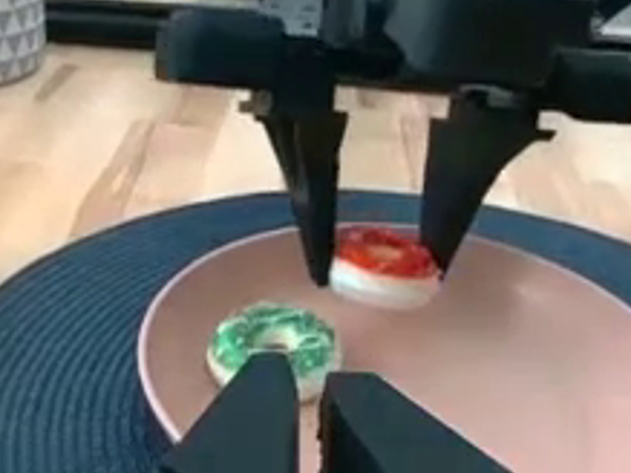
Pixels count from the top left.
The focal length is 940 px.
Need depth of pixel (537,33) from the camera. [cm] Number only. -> 28.8
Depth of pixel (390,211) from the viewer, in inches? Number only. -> 20.9
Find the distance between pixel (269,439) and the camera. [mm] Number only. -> 82
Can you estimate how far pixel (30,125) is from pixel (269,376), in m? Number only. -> 0.560
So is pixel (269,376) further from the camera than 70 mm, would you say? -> Yes
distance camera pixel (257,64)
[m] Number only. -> 0.347
